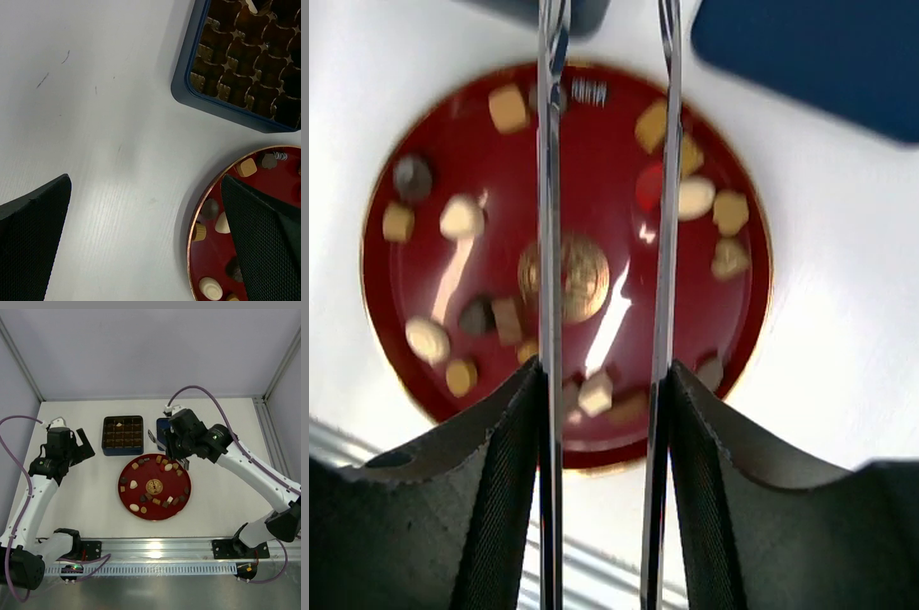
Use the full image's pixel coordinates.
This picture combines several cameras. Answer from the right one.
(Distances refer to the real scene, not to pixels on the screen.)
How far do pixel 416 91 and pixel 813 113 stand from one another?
29.1 cm

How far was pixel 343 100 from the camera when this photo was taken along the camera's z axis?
0.379 m

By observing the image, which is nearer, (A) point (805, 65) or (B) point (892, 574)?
(B) point (892, 574)

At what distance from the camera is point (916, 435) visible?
371 millimetres

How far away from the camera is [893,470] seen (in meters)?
0.033

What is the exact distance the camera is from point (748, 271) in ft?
1.187

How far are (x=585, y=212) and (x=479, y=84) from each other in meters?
0.115

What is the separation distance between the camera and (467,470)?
0.066 meters

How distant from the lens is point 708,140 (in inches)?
13.25

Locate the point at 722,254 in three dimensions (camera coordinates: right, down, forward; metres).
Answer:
(0.077, -0.036, 0.355)

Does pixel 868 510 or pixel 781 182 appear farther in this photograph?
pixel 781 182

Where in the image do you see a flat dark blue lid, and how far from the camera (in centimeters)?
(841, 51), 33.4 centimeters

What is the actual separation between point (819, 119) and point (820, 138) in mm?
12

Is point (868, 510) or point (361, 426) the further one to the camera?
point (361, 426)

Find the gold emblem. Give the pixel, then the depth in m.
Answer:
(565, 274), 0.377 m

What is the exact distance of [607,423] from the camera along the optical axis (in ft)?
1.273

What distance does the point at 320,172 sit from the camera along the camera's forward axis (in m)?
0.391

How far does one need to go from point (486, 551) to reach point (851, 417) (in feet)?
1.196

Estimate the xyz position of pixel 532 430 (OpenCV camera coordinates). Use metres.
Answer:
(-0.018, 0.027, 0.109)
